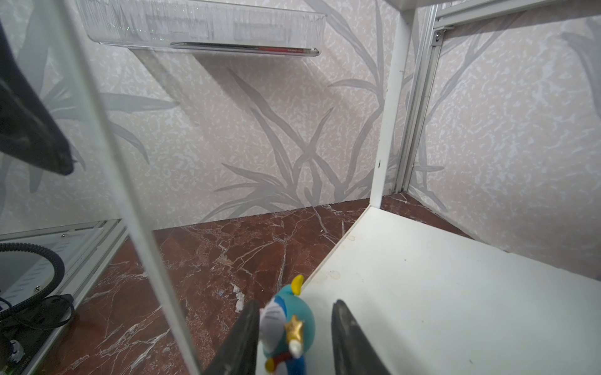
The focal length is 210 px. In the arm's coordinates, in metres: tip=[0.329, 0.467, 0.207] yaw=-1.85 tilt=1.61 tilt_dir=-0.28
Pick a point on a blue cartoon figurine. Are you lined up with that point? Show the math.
Blue cartoon figurine: at (286, 323)
Where the gripper would land if lowered vertically: (290, 316)
Offset right in the image ≈ -0.001 m
Offset up in the image ≈ -0.002 m
Image right, in the arm's axes = (cos(yaw), sin(yaw)) = (cos(-1.85), sin(-1.85)) = (-0.276, -0.961)
Image up, in the arm's axes = (-sin(yaw), cos(yaw)) = (0.961, -0.276)
Move = offset right * image right + offset up * image up = -0.001 * (-0.276, -0.961) + (-0.002) * (0.961, -0.276) = (-0.002, 0.002) m
Goal = tip + move = (0.329, 0.467) + (-0.002, 0.002) = (0.327, 0.469) m
Length of the move = sqrt((-0.002)^2 + 0.002^2) = 0.003 m
Lined up (within 0.02 m)? 0.003 < 0.02, so yes
